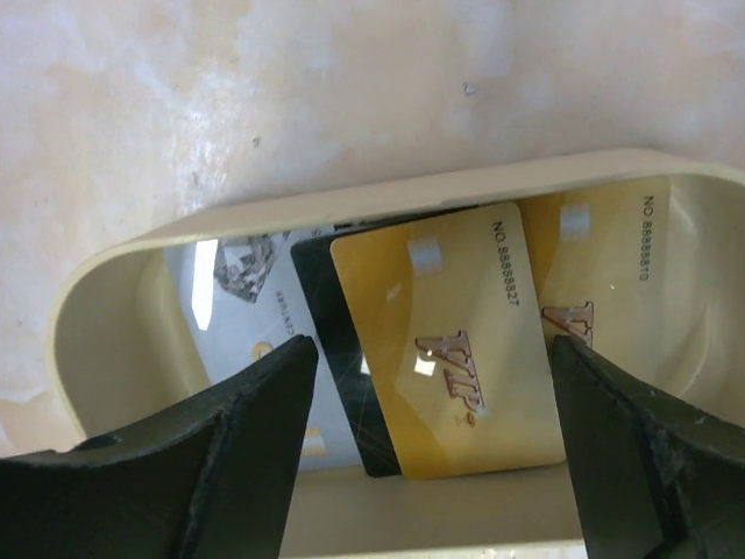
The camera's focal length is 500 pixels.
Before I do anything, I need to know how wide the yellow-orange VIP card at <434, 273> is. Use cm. Somewhere near 5.1 centimeters.
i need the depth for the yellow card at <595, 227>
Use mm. The yellow card at <595, 227> sits about 135 millimeters away.
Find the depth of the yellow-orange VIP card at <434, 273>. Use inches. 5.2 inches.
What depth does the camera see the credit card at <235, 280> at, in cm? About 14.9 centimeters from the camera.
